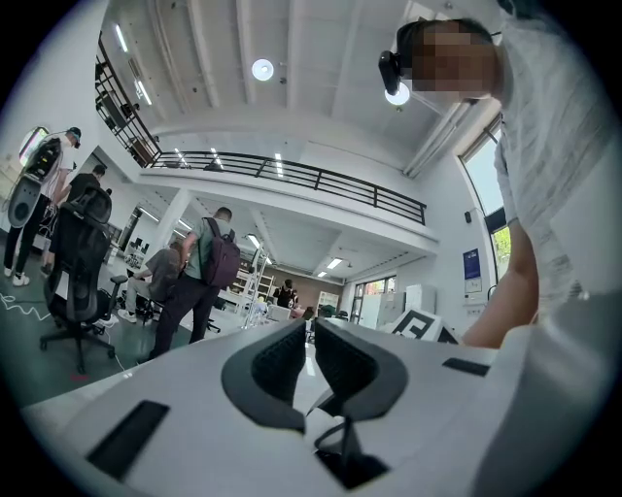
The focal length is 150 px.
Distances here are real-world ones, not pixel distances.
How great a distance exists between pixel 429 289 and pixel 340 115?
484.3 centimetres

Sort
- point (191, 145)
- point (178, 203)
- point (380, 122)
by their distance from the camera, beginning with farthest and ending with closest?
point (191, 145) > point (380, 122) > point (178, 203)

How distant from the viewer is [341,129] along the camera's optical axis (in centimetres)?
348.1

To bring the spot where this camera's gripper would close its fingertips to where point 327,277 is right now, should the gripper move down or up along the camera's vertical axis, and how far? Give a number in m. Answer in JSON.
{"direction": "down", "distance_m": 1.243}

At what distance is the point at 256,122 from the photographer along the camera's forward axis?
132.54 inches

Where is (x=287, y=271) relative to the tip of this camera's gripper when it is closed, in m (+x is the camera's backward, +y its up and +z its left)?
(-6.068, -1.011, 0.976)

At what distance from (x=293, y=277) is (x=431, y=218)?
517.6 centimetres

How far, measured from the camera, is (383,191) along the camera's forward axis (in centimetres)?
308.1

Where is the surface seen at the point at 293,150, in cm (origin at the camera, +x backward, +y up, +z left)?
(-510.5, 372.9, 61.4)

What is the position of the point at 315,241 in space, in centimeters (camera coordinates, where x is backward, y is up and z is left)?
(-412.0, 15.0, -15.6)

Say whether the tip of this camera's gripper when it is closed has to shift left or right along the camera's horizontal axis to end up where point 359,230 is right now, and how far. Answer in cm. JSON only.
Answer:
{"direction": "right", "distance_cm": 85.2}

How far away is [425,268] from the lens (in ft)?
8.769

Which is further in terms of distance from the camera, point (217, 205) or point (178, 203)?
point (217, 205)

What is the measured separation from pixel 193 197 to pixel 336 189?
353.9 centimetres

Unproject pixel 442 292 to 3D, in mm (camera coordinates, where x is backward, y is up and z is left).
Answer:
(-2059, -840, -2407)

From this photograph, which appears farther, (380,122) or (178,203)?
(380,122)

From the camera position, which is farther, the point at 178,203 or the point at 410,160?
the point at 410,160

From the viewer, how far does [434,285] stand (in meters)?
2.288

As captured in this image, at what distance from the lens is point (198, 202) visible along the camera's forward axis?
3.308m

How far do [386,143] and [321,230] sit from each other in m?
3.275

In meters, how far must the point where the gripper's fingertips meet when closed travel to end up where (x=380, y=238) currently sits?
2.749

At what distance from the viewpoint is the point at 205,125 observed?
10.906ft

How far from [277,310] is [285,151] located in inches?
221.08

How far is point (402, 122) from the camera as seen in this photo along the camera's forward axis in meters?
2.891

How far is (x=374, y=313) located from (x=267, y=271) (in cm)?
443.9

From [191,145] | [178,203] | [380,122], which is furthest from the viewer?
[191,145]

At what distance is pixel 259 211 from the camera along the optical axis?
308.4 centimetres
